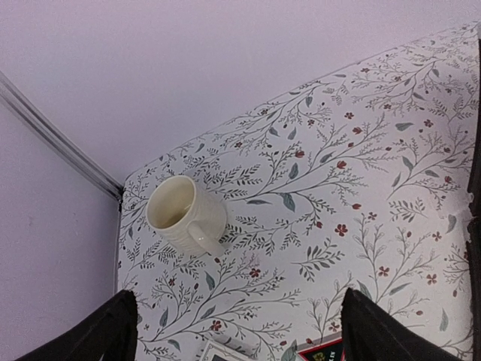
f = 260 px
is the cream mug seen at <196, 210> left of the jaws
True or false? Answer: True
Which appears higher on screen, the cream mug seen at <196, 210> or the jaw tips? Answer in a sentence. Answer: The cream mug seen at <196, 210> is higher in the picture.
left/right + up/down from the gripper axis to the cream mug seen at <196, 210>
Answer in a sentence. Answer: Move the gripper 5.6 centimetres to the left and 9.4 centimetres down.
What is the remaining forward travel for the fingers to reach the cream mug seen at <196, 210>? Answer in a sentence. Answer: Measured along the approach axis, the fingertips are short of the cream mug seen at <196, 210> by 21.8 centimetres.
